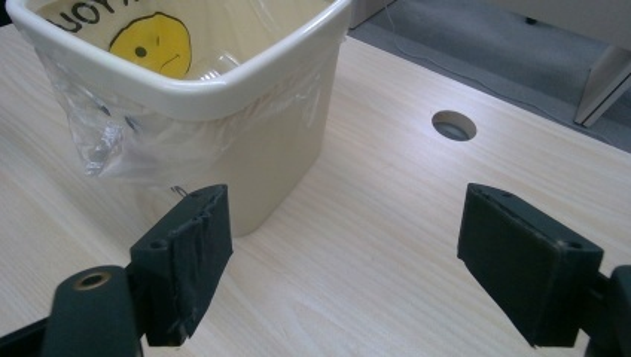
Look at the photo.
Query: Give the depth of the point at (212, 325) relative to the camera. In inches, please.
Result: 8.7
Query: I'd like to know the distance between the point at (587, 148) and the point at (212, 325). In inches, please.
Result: 16.3
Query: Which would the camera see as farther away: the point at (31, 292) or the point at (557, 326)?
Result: point at (31, 292)
